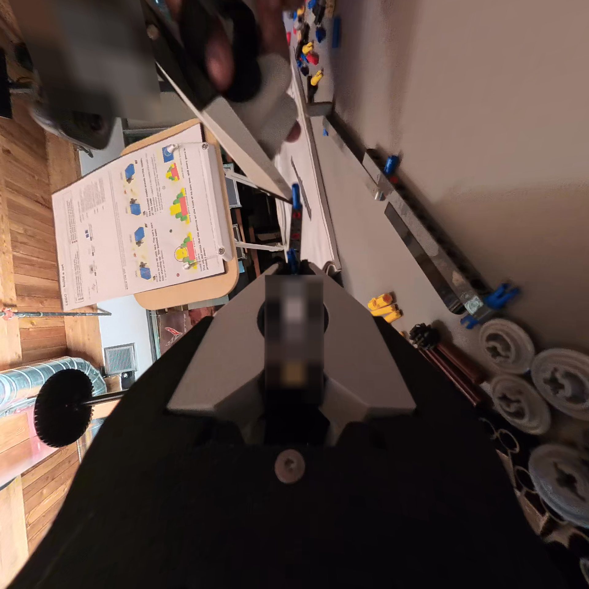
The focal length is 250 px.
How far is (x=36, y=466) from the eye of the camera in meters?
2.71

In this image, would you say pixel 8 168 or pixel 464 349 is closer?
pixel 464 349

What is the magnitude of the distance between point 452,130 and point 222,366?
4.81 inches

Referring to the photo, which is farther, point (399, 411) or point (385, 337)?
point (385, 337)

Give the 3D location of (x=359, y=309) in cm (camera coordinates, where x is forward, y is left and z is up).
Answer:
(10.0, -2.6, -0.6)

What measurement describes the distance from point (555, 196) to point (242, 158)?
0.14 metres

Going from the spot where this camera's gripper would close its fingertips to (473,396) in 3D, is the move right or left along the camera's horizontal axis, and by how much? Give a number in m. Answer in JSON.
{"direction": "right", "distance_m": 0.074}

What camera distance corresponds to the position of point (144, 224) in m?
0.49

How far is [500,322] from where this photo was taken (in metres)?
0.09

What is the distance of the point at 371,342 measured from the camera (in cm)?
8.5

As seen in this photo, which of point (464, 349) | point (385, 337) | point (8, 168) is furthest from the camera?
point (8, 168)

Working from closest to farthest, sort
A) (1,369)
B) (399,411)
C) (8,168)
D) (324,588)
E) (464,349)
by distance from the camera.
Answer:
1. (324,588)
2. (399,411)
3. (464,349)
4. (1,369)
5. (8,168)

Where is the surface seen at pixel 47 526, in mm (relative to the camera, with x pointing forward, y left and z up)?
(2767, 2764, -2599)

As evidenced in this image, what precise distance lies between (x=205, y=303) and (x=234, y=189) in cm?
298.4

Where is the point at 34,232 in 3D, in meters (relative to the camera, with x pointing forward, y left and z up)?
(3.214, 3.377, 0.812)

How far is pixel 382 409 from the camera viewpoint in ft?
0.21

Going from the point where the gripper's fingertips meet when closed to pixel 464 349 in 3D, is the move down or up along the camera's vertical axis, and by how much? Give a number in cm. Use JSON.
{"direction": "down", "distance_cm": 3.9}

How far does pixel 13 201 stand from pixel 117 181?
3.96 metres

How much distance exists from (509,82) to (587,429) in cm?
10.0

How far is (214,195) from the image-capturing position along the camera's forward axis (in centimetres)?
43.0

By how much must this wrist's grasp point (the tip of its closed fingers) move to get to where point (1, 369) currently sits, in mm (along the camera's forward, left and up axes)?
(2076, 2641, -694)

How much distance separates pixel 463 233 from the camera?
100 mm

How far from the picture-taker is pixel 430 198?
0.373 feet

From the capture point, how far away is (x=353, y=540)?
0.04m

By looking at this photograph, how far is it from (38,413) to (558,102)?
73.78 inches

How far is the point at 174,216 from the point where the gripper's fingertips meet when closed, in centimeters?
41.9

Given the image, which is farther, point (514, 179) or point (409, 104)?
point (409, 104)
